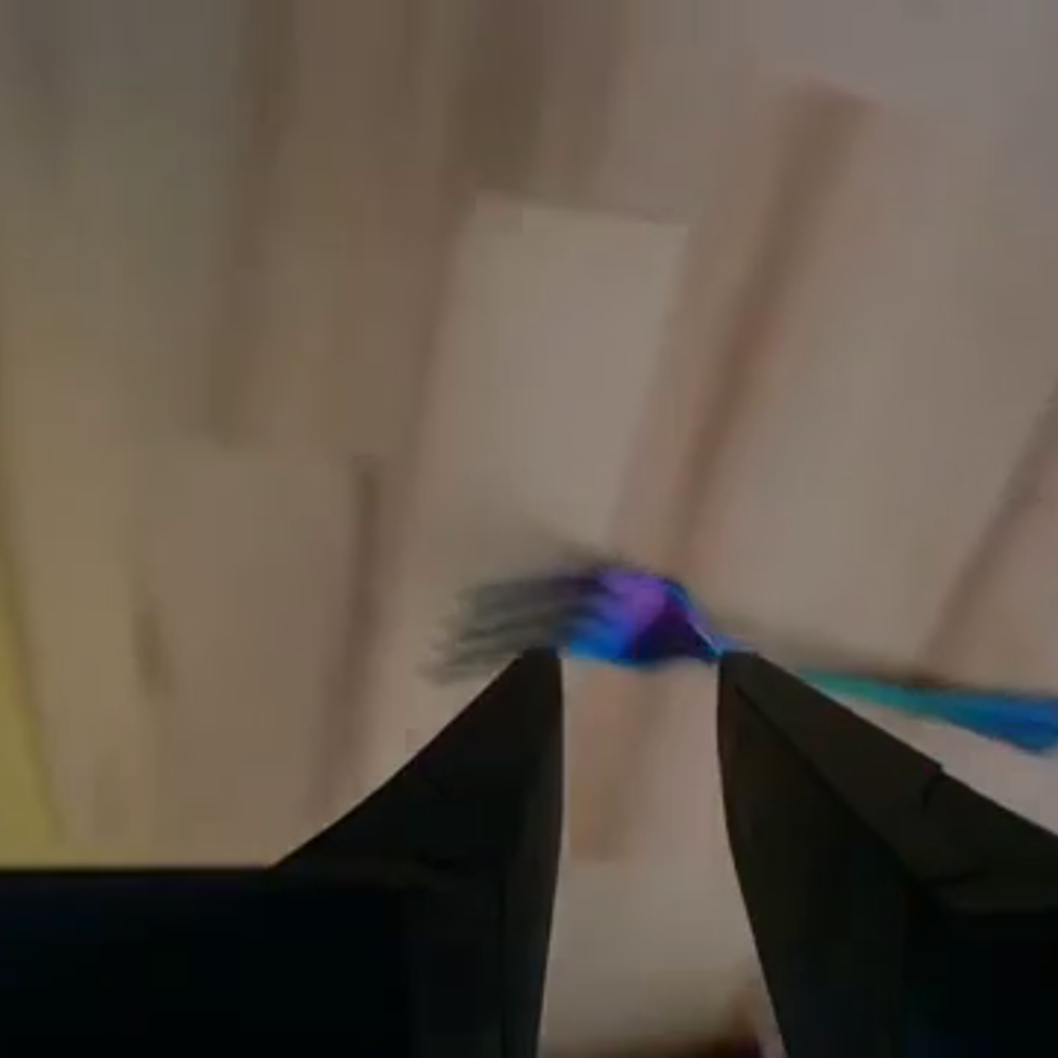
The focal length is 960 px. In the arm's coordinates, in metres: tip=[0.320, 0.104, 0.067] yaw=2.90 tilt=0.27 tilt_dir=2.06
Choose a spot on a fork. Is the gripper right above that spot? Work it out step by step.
Fork: pixel (606, 612)
Going straight down, the gripper lands at: (550, 411)
Error right in the image ≈ 0.011 m
Error up in the image ≈ -0.050 m
Image right, in the arm's axes = (cos(yaw), sin(yaw)) = (cos(2.90), sin(2.90)) = (-0.971, 0.239)
Image up, in the arm's axes = (-sin(yaw), cos(yaw)) = (-0.239, -0.971)
Move = error right * image right + error up * image up = 0.011 * (-0.971, 0.239) + (-0.050) * (-0.239, -0.971) = (0.001, 0.051) m
Goal = tip + move = (0.320, 0.104) + (0.001, 0.051) = (0.321, 0.155) m
Length of the move = sqrt(0.001^2 + 0.051^2) = 0.051 m
Lined up (within 0.02 m)? 0.051 >= 0.02, so no
